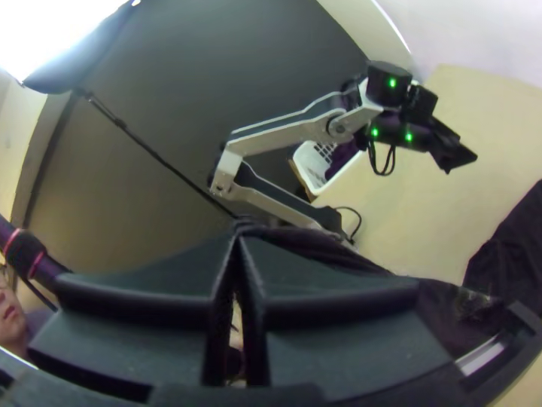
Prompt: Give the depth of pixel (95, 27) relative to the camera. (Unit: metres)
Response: Approximately 0.60 meters

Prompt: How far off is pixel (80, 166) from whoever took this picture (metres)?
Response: Approximately 1.60 meters

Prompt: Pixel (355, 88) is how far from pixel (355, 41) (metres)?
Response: Approximately 1.49 meters

